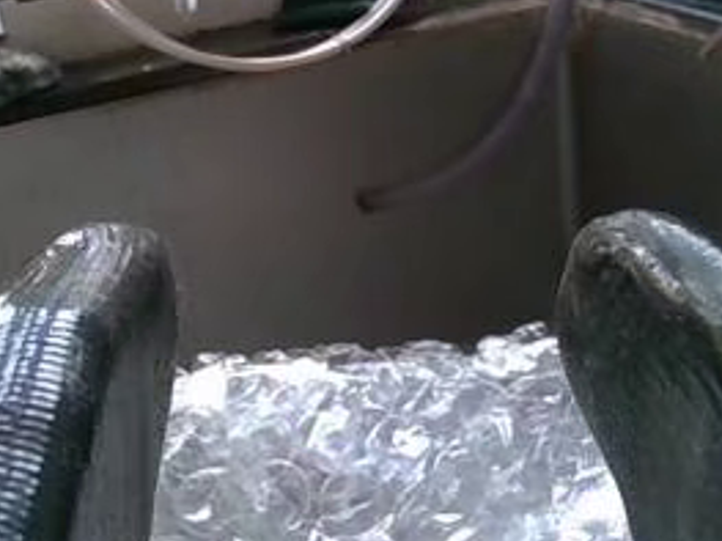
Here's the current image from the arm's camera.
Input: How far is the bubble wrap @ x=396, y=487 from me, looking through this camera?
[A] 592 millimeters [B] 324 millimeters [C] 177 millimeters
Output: [C] 177 millimeters
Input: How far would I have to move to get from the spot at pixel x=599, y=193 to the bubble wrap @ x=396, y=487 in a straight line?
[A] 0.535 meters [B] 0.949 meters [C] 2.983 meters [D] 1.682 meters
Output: [A] 0.535 meters
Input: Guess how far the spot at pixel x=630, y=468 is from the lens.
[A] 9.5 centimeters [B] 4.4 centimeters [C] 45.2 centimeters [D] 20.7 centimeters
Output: [A] 9.5 centimeters
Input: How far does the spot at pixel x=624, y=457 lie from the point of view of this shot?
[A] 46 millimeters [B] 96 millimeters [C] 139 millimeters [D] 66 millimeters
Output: [B] 96 millimeters
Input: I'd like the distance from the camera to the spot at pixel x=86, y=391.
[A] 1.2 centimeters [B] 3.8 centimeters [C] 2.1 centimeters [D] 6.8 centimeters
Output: [D] 6.8 centimeters
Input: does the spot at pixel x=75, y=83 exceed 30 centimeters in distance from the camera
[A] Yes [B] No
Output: [A] Yes
